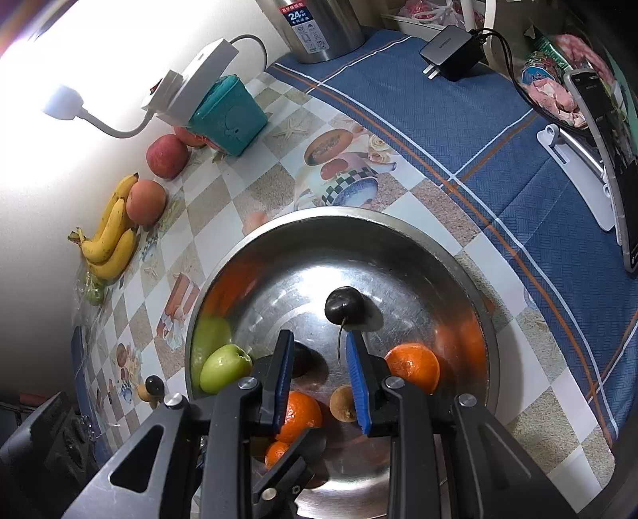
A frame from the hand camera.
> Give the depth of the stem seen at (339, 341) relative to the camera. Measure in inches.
6.7 in from the camera.
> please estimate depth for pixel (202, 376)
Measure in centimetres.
That's 17.4 cm.
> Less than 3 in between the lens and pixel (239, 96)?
no
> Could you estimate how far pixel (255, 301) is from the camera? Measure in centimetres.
About 20.5 cm from the camera.
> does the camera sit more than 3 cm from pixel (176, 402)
yes
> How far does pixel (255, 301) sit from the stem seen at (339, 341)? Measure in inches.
roughly 3.2 in
